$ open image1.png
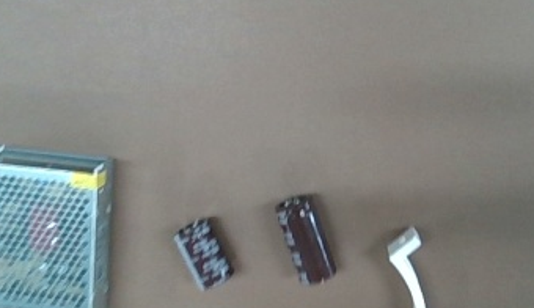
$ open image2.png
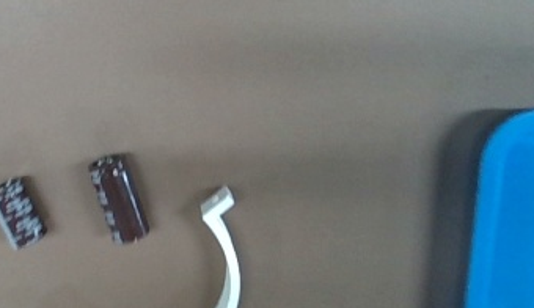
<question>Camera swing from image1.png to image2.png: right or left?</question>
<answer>Right.</answer>
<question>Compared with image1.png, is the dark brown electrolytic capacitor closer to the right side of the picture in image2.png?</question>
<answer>No.</answer>
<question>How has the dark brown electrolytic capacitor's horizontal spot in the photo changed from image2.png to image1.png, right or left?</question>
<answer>Right.</answer>
